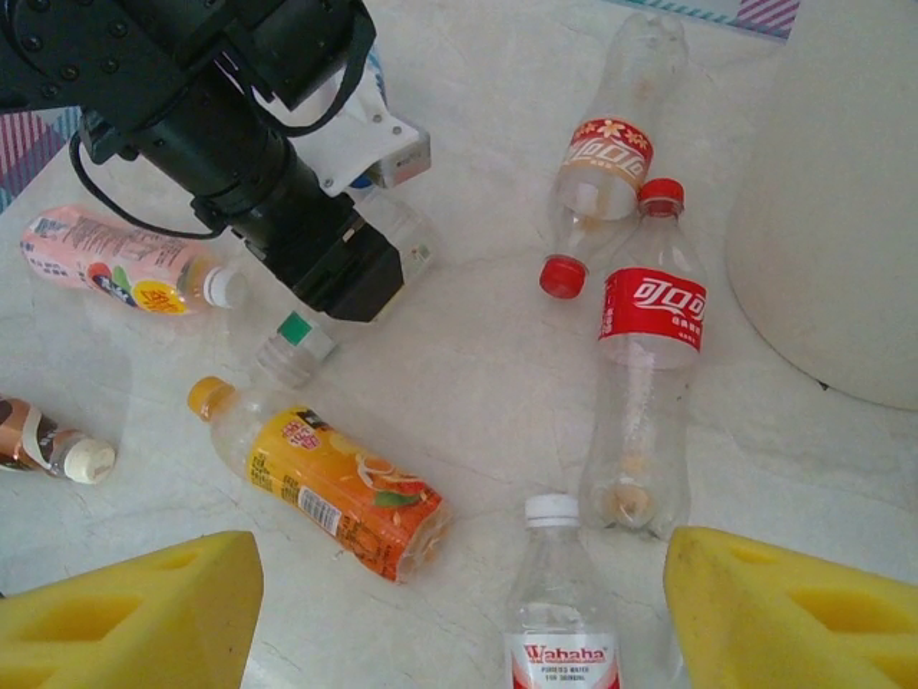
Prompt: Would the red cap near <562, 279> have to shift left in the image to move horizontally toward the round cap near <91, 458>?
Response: yes

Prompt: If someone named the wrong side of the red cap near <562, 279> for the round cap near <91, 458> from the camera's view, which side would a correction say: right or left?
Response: left

